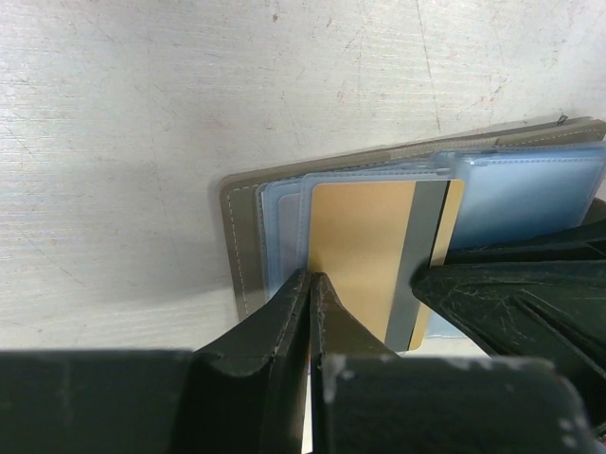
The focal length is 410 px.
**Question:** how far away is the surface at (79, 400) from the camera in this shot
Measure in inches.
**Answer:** ~1.2 inches

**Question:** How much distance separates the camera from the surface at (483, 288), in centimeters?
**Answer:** ~14.4 centimeters

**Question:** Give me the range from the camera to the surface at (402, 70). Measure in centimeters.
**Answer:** ~12.5 centimeters

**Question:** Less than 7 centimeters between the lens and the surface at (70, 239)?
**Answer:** no

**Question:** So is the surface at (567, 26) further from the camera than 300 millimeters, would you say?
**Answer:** no

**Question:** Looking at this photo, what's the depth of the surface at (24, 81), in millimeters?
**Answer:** ~95 millimeters

